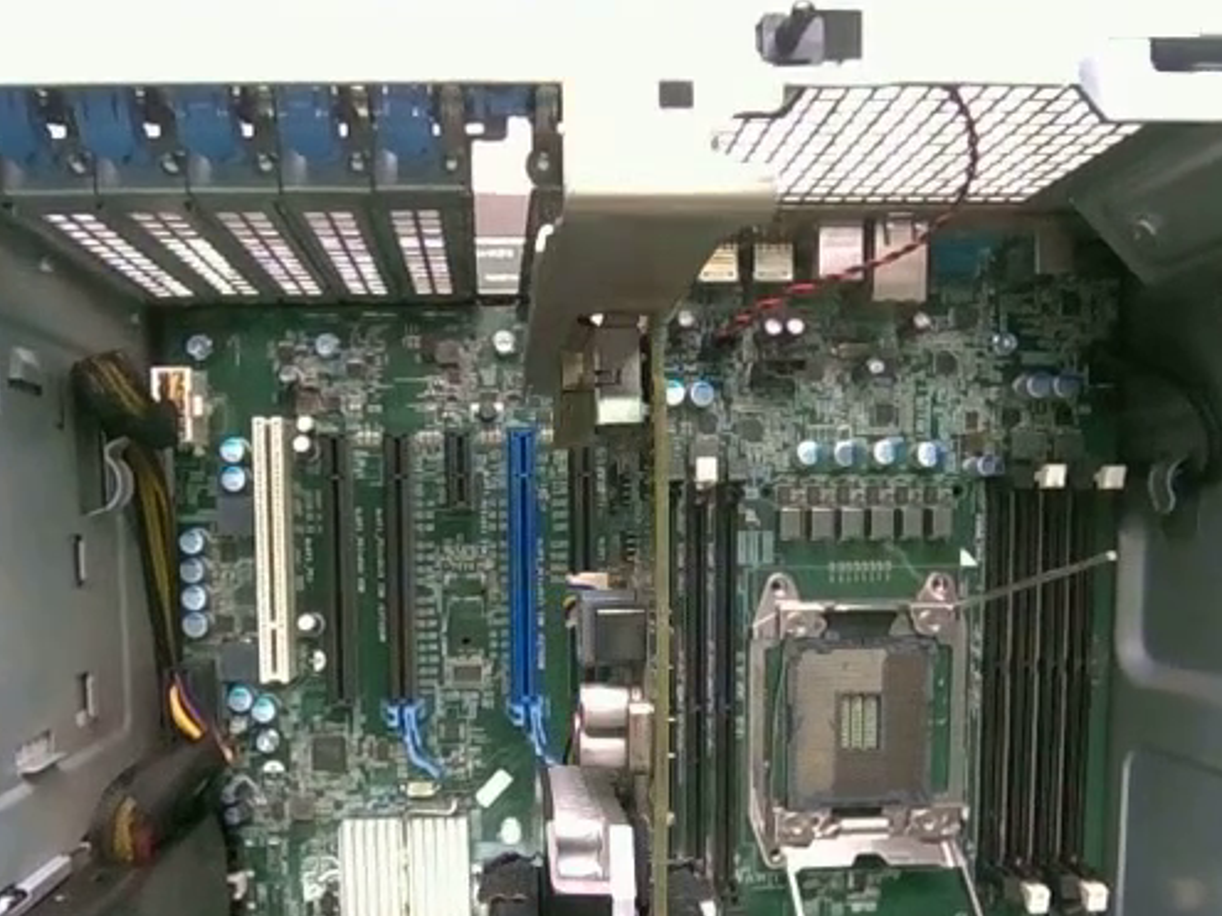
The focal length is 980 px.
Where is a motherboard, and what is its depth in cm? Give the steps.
Pixel: (391, 527)
Edges: (187, 609), (1108, 633)
Apparent size = sqrt((1108 - 187)**2 + (633 - 609)**2) = 921 px
Physical size ~ 31.6 cm
Distance from the camera = focal length * physical size / apparent size = 980 * 31.6 / 921 = 33.6 cm
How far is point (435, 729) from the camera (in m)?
0.332
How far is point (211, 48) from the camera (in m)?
0.170
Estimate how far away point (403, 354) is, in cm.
32.2
